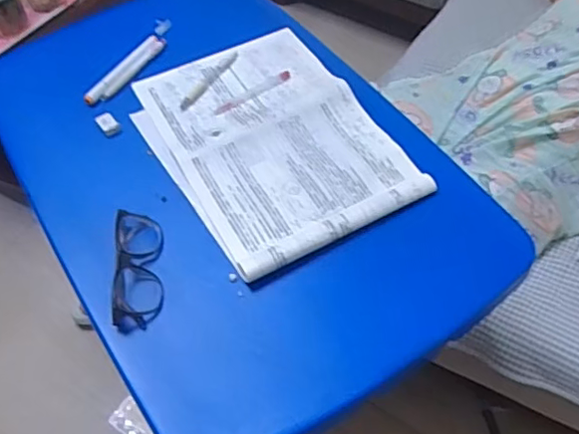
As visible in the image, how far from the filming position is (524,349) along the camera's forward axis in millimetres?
946

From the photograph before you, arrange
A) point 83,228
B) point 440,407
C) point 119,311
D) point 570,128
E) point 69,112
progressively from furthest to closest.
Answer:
point 440,407, point 570,128, point 69,112, point 83,228, point 119,311

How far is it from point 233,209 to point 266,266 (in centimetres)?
10.1

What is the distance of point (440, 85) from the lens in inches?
46.27

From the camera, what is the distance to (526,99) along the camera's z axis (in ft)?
3.481

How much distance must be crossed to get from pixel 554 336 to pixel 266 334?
1.769ft

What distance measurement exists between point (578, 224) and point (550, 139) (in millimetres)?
161

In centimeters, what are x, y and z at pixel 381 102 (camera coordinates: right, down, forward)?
(13.2, -16.5, 85.0)

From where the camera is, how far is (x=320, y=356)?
2.089 feet

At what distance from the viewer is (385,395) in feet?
3.894

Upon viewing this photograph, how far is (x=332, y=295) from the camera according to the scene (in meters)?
0.679

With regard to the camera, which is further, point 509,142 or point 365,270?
point 509,142

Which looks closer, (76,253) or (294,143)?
(76,253)

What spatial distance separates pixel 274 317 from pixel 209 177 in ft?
0.674

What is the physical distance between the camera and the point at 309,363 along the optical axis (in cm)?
63.2

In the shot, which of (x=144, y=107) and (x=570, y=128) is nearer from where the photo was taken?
(x=144, y=107)

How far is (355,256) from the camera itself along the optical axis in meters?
0.700

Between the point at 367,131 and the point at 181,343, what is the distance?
373 mm

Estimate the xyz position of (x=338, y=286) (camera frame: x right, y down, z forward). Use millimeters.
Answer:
(56, 80, 684)

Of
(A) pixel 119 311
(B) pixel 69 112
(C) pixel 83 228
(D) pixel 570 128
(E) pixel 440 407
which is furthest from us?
(E) pixel 440 407

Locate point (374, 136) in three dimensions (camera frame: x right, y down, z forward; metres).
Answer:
(0.114, -0.108, 0.795)

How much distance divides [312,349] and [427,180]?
25.8 centimetres

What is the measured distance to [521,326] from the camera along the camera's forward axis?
95.8 centimetres
